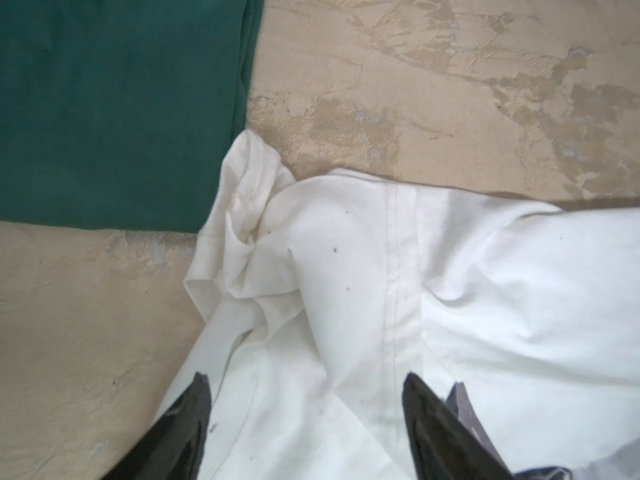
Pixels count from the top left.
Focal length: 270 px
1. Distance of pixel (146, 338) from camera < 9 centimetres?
No
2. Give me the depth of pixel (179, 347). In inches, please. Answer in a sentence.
Along the camera's viewing axis, pixel (179, 347) is 6.8 inches out.
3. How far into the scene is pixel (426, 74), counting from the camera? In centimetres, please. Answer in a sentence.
Measured from the camera, pixel (426, 74) is 23.8 centimetres away.
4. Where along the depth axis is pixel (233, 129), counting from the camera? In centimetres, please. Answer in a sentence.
The estimated depth of pixel (233, 129) from the camera is 18.9 centimetres.
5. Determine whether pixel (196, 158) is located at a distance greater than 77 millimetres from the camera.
Yes
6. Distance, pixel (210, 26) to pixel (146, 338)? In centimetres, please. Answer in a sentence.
Going straight from pixel (210, 26) to pixel (146, 338) covers 22.1 centimetres.
